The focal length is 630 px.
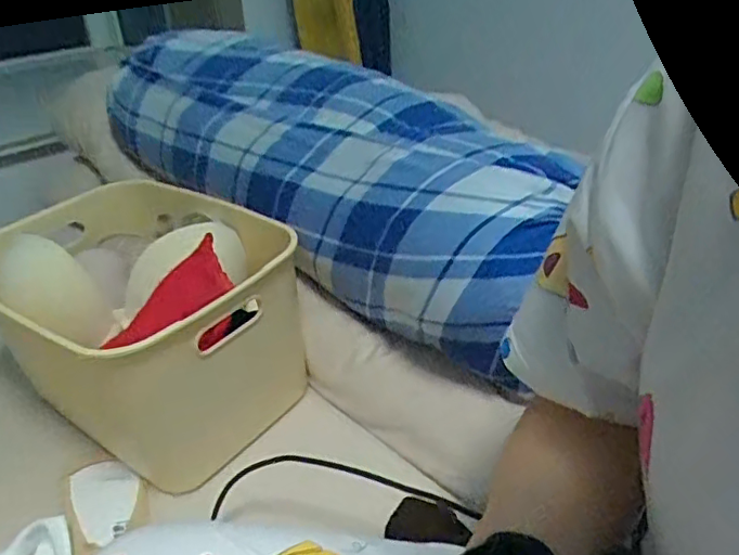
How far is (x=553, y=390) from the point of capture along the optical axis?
1.265 feet

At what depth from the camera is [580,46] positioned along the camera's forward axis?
1200 millimetres

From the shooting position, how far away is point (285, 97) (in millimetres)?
776

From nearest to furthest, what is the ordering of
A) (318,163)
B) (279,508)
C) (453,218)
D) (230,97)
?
1. (453,218)
2. (279,508)
3. (318,163)
4. (230,97)

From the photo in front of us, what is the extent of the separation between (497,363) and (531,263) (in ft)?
0.33

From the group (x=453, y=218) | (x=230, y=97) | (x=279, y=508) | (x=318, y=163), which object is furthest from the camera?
(x=230, y=97)

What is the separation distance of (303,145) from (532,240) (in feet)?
1.03

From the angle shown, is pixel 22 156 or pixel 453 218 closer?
pixel 453 218

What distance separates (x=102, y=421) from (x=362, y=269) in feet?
0.98

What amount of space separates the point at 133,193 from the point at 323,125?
266mm

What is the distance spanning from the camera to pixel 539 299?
14.94 inches

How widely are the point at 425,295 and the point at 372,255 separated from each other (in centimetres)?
7.7

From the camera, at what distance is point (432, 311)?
1.853ft

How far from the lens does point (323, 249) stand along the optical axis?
680 millimetres

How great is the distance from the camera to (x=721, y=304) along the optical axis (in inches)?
9.60

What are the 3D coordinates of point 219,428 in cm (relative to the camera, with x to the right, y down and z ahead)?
(-16.7, 16.8, 69.4)

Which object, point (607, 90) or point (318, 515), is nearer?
point (318, 515)

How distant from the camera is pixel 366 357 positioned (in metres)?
0.68

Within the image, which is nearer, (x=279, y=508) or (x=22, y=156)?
(x=279, y=508)

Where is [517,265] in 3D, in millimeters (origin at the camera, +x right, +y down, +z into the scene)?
(124, -10, 523)

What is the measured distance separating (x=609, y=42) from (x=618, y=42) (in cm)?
2.6

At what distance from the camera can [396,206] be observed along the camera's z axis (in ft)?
1.97

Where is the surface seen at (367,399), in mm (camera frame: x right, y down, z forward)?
(-2, 127, 650)
